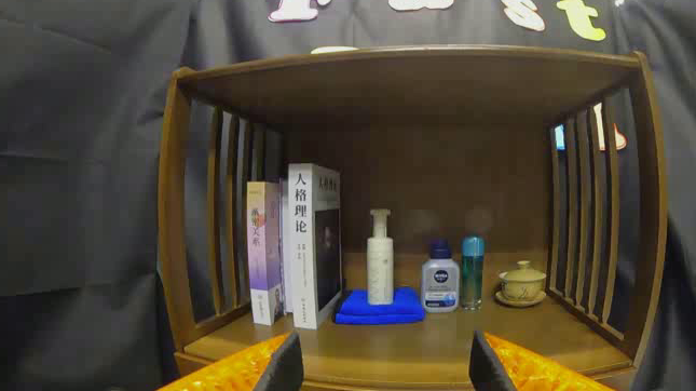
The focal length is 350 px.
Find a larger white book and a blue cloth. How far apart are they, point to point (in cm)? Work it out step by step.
Larger white book: pixel (313, 181), depth ≈ 48.8 cm
Blue cloth: pixel (404, 311), depth ≈ 51.3 cm
Difference across the image ≈ 25.8 cm
Depth difference = 51.3 − 48.8 = 2.5 cm
Distance = √(difference across the image² + depth difference²) = √(25.8² + 2.5²) = 25.9 cm
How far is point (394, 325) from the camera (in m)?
0.500
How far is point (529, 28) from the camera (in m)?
1.158
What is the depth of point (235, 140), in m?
0.504
